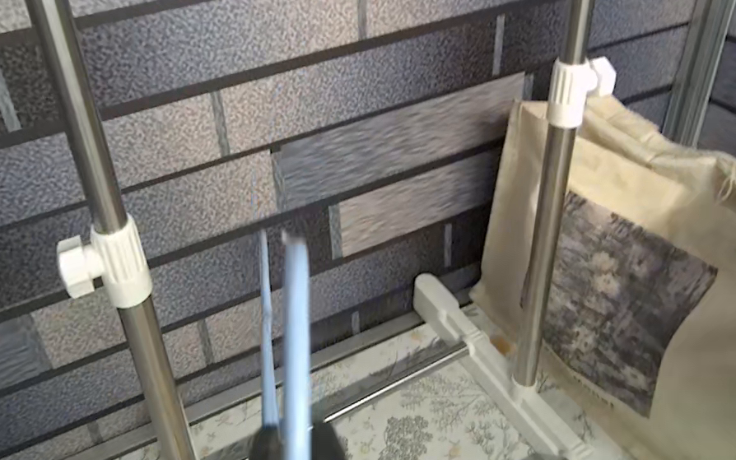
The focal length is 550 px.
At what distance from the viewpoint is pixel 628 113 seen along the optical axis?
0.685 meters

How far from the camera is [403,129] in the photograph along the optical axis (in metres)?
0.678

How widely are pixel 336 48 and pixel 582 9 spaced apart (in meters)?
0.244

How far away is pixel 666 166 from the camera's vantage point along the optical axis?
63.7 centimetres

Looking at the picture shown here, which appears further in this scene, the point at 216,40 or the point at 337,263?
the point at 337,263

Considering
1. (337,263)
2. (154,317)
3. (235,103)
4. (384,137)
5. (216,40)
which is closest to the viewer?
(154,317)

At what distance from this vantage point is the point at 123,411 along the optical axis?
26.79 inches

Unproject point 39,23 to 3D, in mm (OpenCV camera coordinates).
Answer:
(-152, -88, 226)

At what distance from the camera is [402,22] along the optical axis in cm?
59.7

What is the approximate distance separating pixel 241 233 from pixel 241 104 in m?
0.151

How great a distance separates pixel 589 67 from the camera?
1.503ft

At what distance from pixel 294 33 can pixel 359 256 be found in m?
0.309

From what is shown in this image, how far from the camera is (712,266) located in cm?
57.0

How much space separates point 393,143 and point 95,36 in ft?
1.194

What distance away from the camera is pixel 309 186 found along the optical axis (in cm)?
65.0

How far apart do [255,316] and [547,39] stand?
493mm

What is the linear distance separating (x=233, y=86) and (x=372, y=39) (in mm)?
162

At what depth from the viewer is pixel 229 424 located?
2.270 feet

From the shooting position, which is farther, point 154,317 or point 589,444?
point 589,444

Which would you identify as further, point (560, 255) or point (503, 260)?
point (503, 260)

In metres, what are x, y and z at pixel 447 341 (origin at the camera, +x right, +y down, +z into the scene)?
(0.096, 0.127, 0.775)

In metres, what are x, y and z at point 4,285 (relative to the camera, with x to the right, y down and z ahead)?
(-0.359, 0.052, 0.518)

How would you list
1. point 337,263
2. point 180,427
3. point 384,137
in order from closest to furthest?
point 180,427 → point 384,137 → point 337,263
